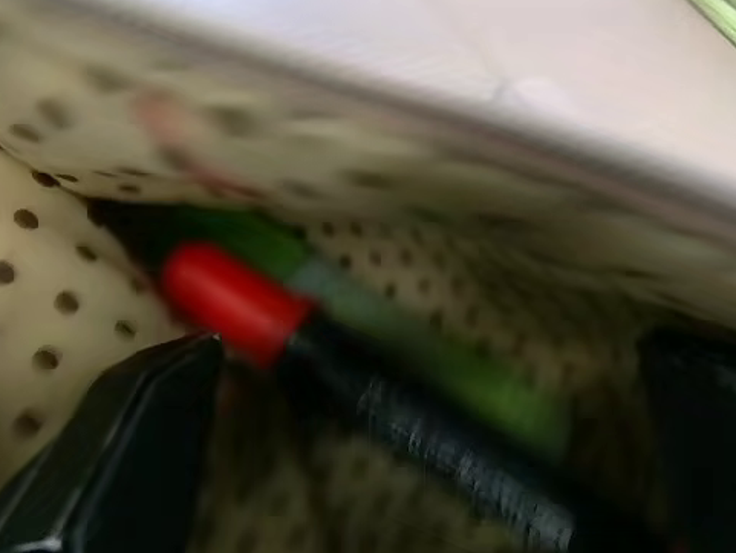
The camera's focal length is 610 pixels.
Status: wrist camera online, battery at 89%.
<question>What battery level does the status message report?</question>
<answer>89%</answer>
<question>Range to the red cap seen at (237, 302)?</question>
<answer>10.7 cm or so.</answer>
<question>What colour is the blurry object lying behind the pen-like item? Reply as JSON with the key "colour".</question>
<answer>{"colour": "green"}</answer>
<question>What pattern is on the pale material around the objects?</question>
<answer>It has a pattern of dark spots on a cream background.</answer>
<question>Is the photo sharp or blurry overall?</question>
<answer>Much of the photo is blurry.</answer>
